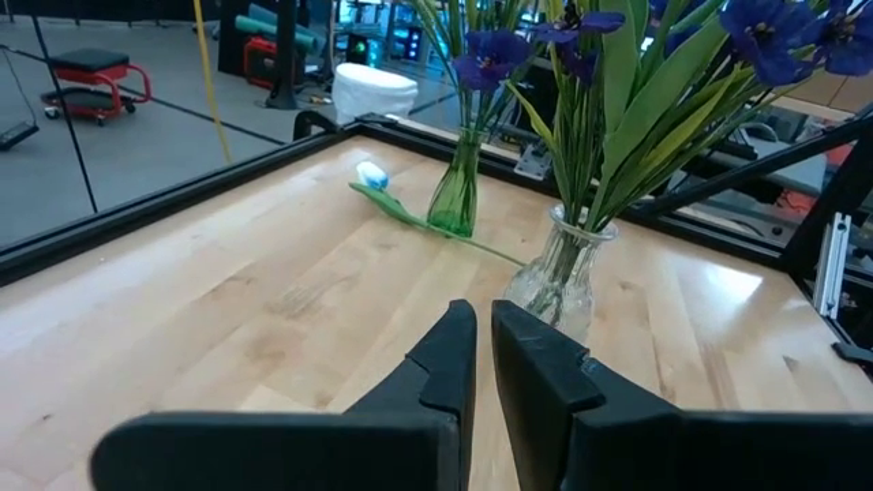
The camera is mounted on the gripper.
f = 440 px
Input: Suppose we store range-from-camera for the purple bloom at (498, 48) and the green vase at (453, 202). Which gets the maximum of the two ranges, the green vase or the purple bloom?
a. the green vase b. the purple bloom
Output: a. the green vase
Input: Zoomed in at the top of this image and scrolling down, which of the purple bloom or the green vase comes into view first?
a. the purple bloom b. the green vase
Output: a. the purple bloom
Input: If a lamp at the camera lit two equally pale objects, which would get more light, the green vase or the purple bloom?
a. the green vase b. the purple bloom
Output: b. the purple bloom
